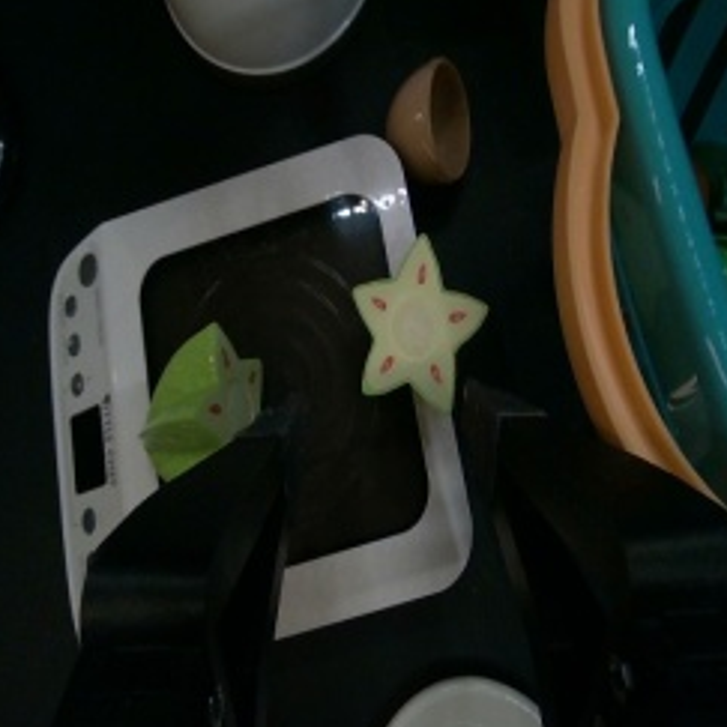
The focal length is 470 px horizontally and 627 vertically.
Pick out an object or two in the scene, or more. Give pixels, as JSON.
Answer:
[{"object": "white kitchen scale", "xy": [130, 333]}, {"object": "starfruit", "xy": [420, 321]}, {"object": "green wedge", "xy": [195, 399]}]

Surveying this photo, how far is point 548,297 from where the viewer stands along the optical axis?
0.21 metres

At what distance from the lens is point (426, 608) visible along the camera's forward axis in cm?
20.5

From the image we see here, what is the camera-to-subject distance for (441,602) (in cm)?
20.5

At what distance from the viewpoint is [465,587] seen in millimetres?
205
